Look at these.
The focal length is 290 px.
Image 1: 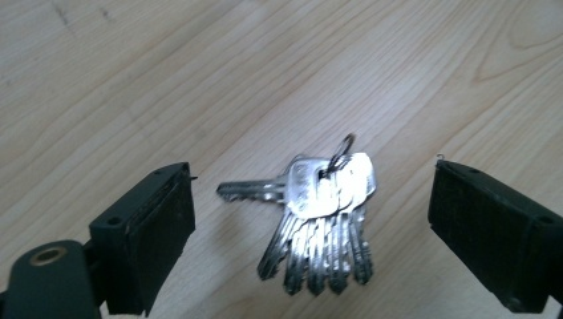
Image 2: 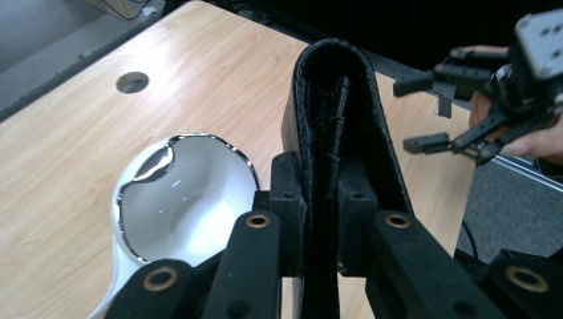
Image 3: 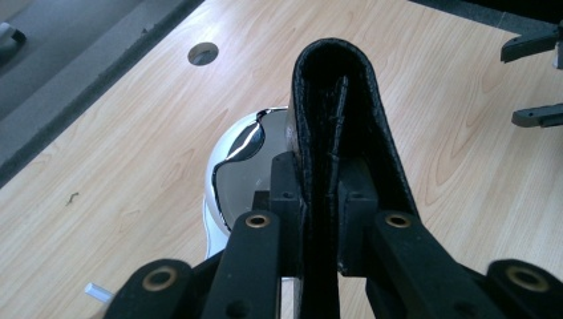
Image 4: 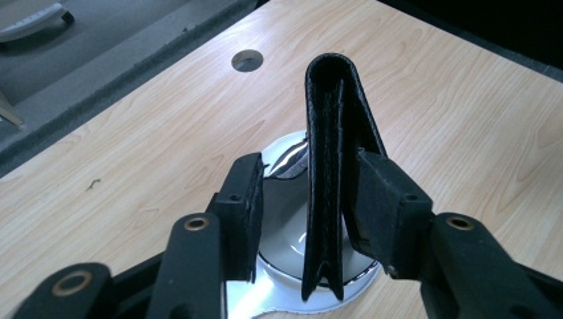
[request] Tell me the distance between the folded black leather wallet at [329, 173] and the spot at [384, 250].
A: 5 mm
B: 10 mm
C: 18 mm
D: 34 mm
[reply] D
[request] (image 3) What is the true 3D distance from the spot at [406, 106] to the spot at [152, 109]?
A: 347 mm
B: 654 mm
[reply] A
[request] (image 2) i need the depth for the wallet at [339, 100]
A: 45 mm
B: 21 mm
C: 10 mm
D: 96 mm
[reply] D
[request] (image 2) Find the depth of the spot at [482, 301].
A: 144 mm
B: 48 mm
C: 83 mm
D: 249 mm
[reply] B
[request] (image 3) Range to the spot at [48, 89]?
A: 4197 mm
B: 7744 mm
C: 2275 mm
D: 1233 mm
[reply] D
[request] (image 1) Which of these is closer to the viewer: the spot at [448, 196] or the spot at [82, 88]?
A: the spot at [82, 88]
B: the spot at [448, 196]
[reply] B
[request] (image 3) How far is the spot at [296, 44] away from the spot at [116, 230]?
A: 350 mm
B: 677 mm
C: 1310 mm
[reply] A
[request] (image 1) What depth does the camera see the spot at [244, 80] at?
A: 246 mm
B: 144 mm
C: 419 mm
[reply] B
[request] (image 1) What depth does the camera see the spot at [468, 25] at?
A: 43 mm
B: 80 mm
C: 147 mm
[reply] C
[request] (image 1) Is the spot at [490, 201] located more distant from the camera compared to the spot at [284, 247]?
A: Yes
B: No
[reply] B
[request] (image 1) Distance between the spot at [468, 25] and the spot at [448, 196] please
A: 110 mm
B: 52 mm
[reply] A
